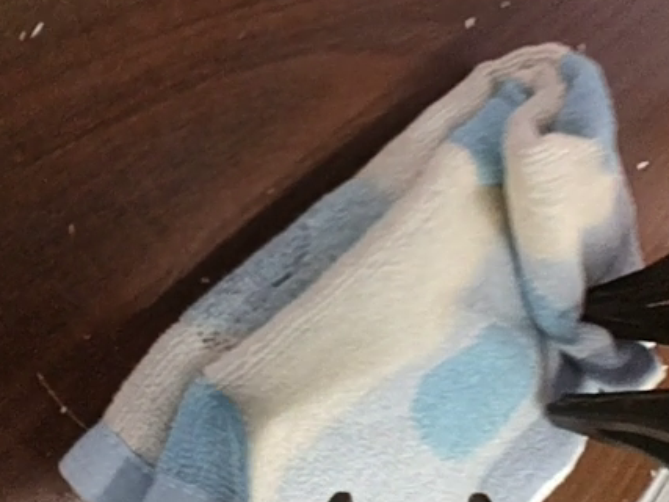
range to point <654, 129>: 227 millimeters
deeper of point <494, 16> and point <306, 494>: Point <494, 16>
point <93, 146> depth: 109 millimeters
camera depth of point <25, 490>: 103 millimeters
point <654, 129> to point <494, 16> dist: 124 millimeters
point <326, 493> depth (from camera): 128 millimeters
d(point <306, 494>, point <93, 146>): 98 millimeters
estimated 3D distance, point <25, 490> to point <326, 493>: 76 millimeters
